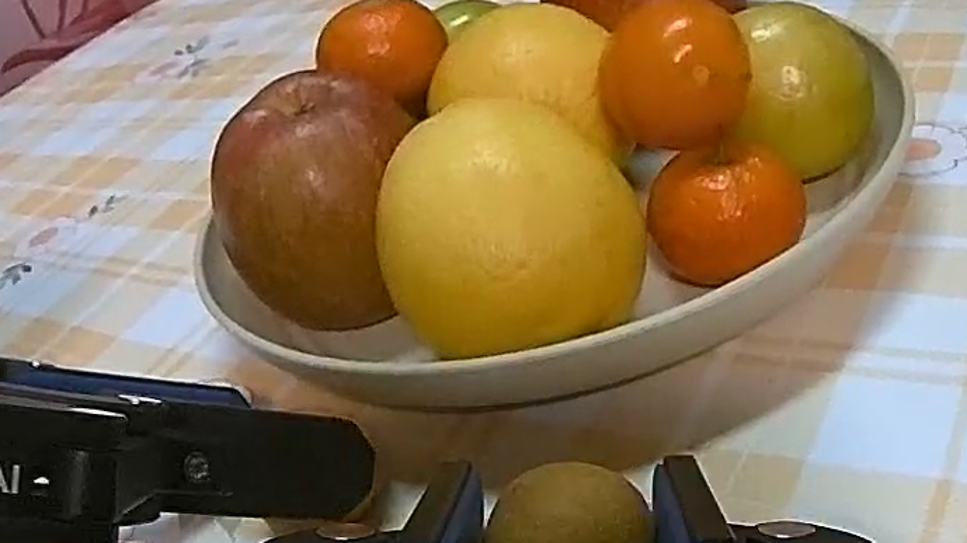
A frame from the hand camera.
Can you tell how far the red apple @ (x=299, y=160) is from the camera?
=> I'd say 24.2 cm.
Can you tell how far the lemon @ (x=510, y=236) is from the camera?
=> I'd say 20.5 cm.
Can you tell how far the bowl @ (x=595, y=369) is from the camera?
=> I'd say 20.2 cm.
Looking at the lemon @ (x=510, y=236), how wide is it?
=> It measures about 5.5 cm.
